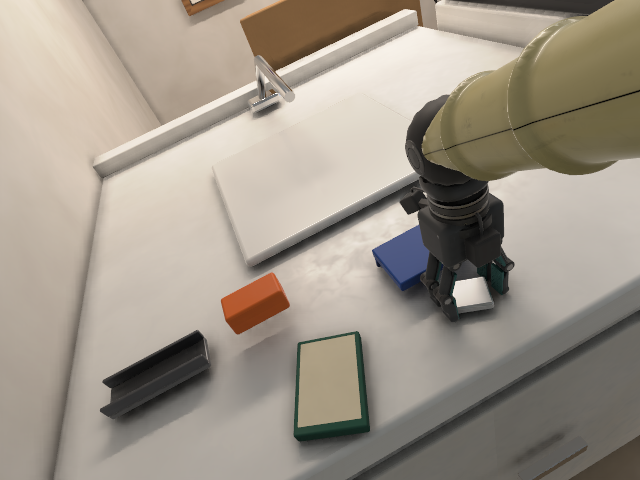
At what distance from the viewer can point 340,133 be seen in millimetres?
957

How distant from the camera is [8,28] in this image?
120.6 cm

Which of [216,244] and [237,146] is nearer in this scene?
[216,244]

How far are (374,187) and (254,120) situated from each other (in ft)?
2.18

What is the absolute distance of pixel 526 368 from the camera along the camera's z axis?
49.9 centimetres

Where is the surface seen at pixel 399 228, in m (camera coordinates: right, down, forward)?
(0.139, -0.020, 0.686)

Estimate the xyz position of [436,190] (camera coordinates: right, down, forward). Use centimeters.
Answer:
(11.7, -5.0, 39.3)

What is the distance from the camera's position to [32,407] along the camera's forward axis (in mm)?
578

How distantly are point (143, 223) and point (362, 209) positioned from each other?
58.4 centimetres

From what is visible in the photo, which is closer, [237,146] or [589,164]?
[589,164]

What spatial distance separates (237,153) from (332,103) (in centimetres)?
32.8

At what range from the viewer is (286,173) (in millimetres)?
900

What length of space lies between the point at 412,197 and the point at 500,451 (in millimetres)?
507

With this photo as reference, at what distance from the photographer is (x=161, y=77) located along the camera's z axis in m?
3.07

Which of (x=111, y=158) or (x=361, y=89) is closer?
(x=361, y=89)

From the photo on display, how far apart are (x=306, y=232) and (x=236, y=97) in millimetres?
812

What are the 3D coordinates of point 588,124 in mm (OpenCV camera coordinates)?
(121, -52, 177)

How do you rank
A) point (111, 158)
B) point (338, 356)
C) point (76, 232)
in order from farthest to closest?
point (111, 158), point (76, 232), point (338, 356)

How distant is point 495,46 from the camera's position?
3.584 feet

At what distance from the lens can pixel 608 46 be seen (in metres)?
0.16

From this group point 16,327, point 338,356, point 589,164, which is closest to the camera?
point 589,164

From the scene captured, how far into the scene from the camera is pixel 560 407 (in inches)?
26.52

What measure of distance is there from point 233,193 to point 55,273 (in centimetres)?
39.7
